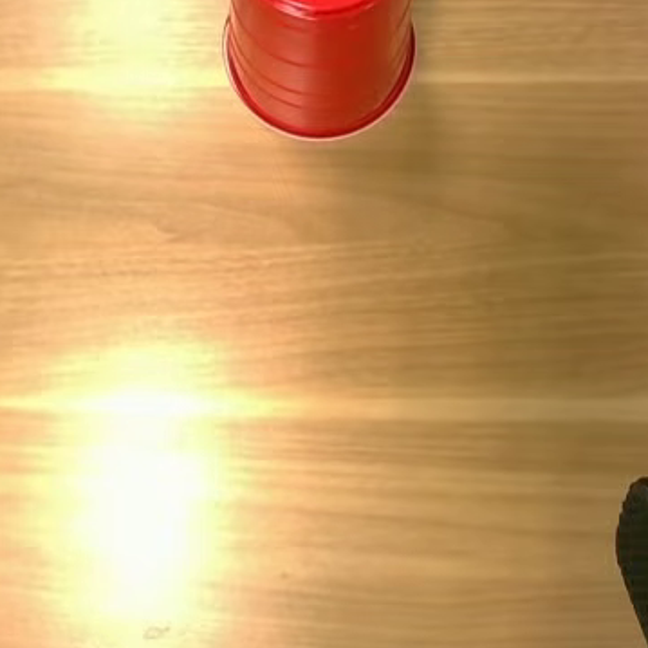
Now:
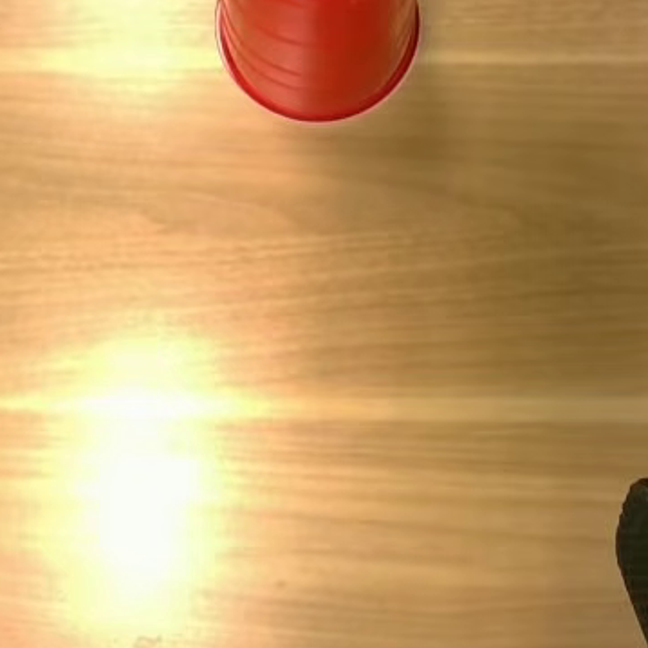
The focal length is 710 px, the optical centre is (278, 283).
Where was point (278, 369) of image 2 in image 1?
[283, 370]
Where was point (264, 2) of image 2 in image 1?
[269, 28]
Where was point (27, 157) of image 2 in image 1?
[45, 170]
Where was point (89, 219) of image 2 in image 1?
[103, 228]
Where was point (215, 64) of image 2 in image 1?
[223, 83]
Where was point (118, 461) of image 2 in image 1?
[129, 458]
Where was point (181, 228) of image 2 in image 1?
[190, 237]
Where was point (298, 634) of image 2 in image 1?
[301, 625]
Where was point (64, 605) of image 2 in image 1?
[76, 597]
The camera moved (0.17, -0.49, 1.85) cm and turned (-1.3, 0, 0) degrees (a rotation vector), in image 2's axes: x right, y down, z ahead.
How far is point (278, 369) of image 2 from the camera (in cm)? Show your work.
In image 1: (283, 370)
Lens distortion: small
With the camera's turn undone = (283, 370) rotated by (1.3, 0, 0) degrees = (283, 354)
Parallax in y = 354 - 369 = -15 px
Pixels from centre = 354 - 283 = 71 px
Depth = (focal length · move down - pixels from centre · move ahead) / parallax = (710 · (-0.49) - 71 · 1.85) / (-15) = (-347.9 - 131.35) / (-15) = -479.25 / (-15) = 31.9 cm
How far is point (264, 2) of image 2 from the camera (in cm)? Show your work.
In image 1: (269, 28)
Lens distortion: small
With the camera's turn undone = (269, 28) rotated by (1.3, 0, 0) degrees = (269, 10)
Parallax in y = 10 - 2 = 8 px, too small to triangulate
Depth ≈ 24.2 cm
